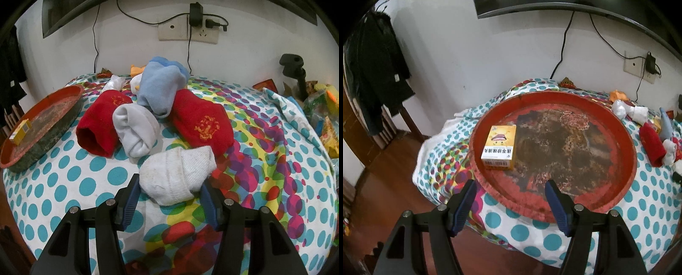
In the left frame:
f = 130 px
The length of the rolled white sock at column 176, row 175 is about 0.07 m.
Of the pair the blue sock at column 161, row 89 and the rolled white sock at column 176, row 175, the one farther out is the blue sock.
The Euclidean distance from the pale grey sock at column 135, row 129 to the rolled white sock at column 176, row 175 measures 0.06 m.
